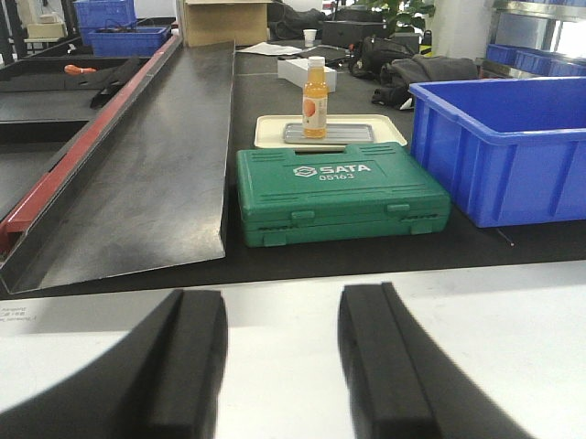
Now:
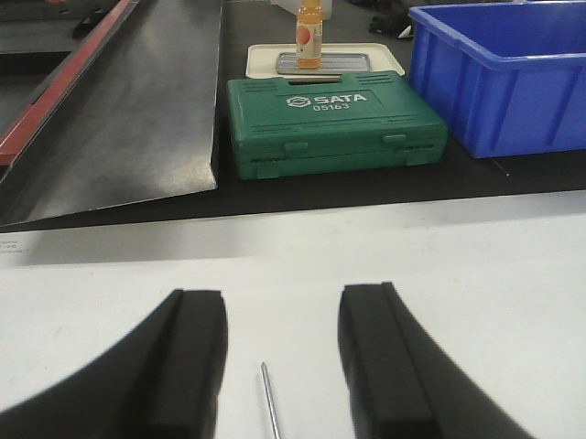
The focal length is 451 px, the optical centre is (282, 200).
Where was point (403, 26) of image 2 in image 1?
[404, 98]
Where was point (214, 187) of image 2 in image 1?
[222, 255]
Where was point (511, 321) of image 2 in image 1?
[523, 398]
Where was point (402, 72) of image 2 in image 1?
[404, 143]
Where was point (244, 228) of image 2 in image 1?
[250, 296]
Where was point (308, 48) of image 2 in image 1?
[313, 120]
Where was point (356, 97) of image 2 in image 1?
[360, 167]
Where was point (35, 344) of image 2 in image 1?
hidden
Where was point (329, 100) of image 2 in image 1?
[334, 170]
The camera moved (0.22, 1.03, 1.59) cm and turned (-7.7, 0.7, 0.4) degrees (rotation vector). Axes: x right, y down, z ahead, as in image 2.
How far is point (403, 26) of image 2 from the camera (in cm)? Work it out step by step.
Match in image 1: (404, 98)
Lens distortion: small
Without the rotation = (404, 98) rotated by (7.7, -0.7, -0.4) degrees = (402, 31)
Parallax in y = 31 − 26 = 5 px, too small to triangulate
Estimated depth ≈ 134.9 cm
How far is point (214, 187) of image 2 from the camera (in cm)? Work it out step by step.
Match in image 1: (222, 255)
Lens distortion: small
Without the rotation = (222, 255) rotated by (7.7, -0.7, -0.4) degrees = (217, 195)
Parallax in y = 195 − 187 = 8 px, too small to triangulate
Estimated depth ≈ 60.0 cm
